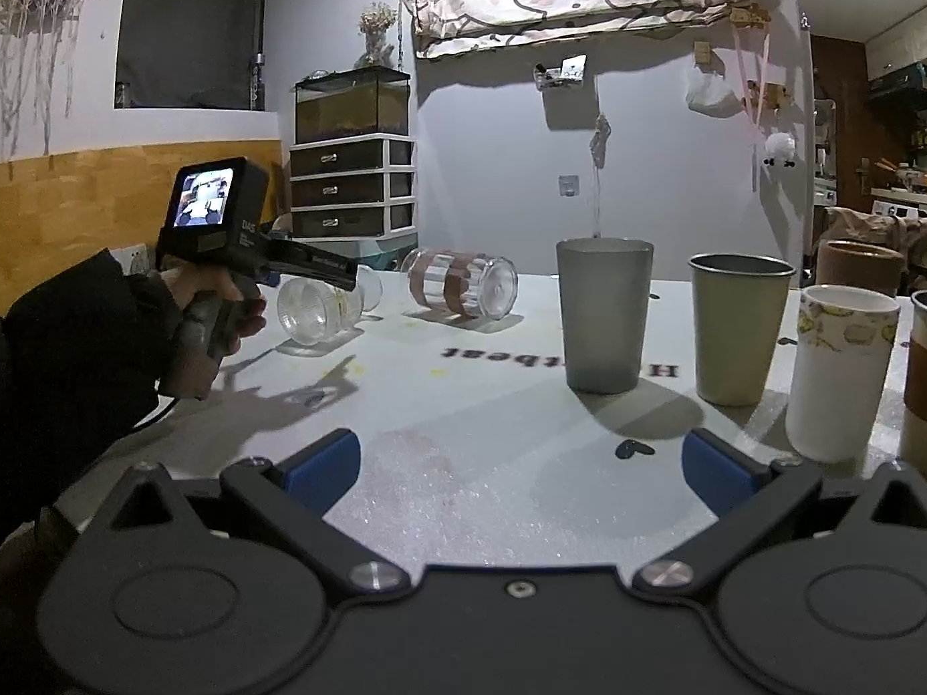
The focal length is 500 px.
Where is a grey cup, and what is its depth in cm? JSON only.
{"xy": [605, 275], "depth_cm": 35.5}
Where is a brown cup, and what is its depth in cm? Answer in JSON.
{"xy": [847, 263], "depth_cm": 31.2}
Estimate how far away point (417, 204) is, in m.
1.509
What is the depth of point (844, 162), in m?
2.855
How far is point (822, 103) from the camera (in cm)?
279.8
